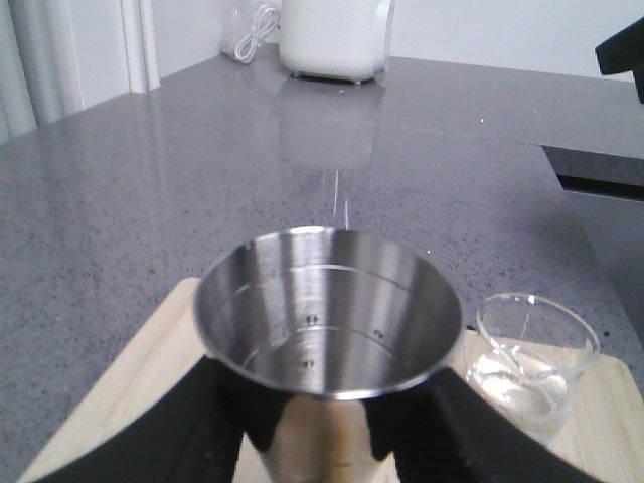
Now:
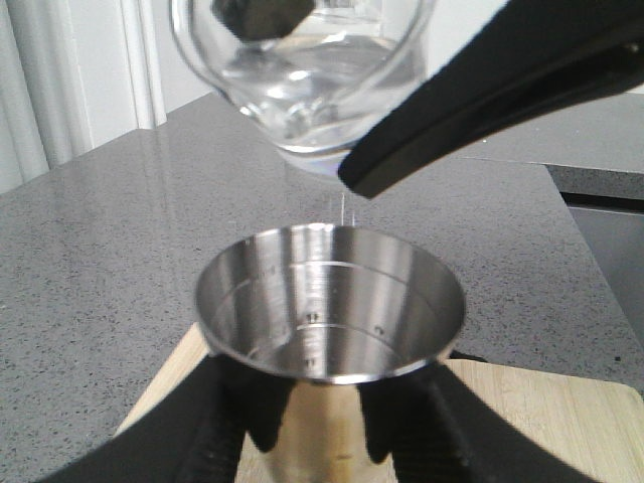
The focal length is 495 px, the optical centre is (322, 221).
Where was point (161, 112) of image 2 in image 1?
[155, 76]
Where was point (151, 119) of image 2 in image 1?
[144, 83]
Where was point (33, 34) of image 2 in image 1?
out of view
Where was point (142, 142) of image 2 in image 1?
[134, 105]
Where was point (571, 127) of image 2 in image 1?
[569, 110]
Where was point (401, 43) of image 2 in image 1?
moved
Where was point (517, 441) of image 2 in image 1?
on the gripper
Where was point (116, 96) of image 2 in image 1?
[108, 56]
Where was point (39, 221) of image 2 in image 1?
[25, 178]
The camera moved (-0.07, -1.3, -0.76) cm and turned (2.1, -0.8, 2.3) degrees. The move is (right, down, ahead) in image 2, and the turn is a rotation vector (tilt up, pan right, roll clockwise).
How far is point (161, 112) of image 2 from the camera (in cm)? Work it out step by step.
Same point in image 1: (155, 76)
Lens distortion: small
Without the rotation = (155, 76) rotated by (-2.1, 0.8, -2.3) degrees = (159, 103)
Parallax in y = 103 - 112 = -9 px, too small to triangulate
Depth by eye ≈ 84.3 cm
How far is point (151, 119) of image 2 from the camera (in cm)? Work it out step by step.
Same point in image 1: (144, 83)
Lens distortion: small
Without the rotation = (144, 83) rotated by (-2.1, 0.8, -2.3) degrees = (148, 110)
Parallax in y = 110 - 119 = -9 px, too small to triangulate
Depth by eye ≈ 82.0 cm
